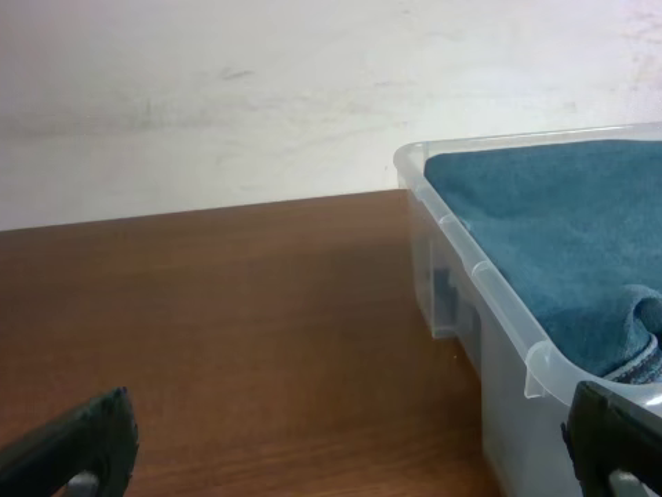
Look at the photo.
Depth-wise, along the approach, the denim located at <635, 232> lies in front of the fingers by 0.175 m.
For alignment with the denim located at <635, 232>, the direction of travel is right.
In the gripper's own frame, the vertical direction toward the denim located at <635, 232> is down.
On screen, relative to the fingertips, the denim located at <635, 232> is higher.
